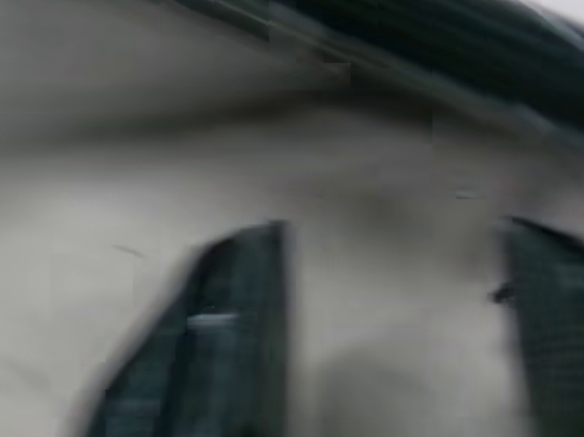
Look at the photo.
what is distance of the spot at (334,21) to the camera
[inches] ~3 in
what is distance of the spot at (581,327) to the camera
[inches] ~3 in
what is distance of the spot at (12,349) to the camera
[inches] ~5 in
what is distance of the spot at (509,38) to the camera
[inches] ~3 in
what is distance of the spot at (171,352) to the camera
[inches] ~3 in
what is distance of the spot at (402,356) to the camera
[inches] ~5 in
